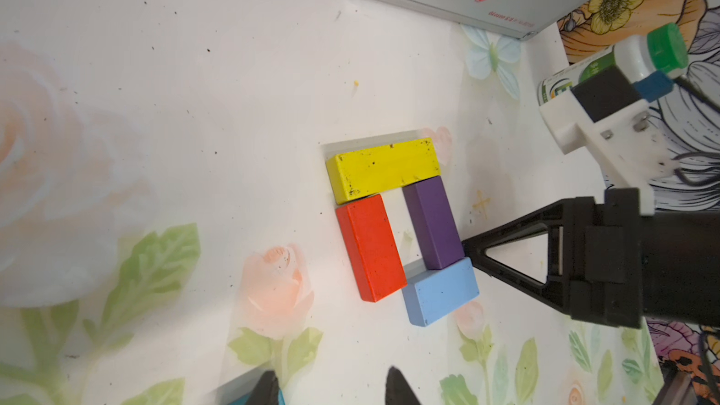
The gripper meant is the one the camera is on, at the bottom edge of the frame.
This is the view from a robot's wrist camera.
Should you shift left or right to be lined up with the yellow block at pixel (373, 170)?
I'm going with right.
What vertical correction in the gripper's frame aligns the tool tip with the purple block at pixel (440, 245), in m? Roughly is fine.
For the arm to point straight at the purple block at pixel (440, 245), its up/down shift in the end effector's frame is 0.03 m down.
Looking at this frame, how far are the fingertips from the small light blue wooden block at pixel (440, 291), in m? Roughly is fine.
Around 0.14 m to the small light blue wooden block at pixel (440, 291).
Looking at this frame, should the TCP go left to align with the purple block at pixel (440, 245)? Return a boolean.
False
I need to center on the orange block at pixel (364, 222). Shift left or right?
The orange block at pixel (364, 222)? right.
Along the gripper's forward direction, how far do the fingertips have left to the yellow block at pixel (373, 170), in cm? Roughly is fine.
14 cm forward.
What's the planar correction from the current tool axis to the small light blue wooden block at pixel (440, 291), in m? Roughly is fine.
The in-plane displacement from the gripper axis to the small light blue wooden block at pixel (440, 291) amounts to 0.07 m right and 0.06 m down.
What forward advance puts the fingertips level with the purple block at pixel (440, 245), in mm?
129 mm ahead.
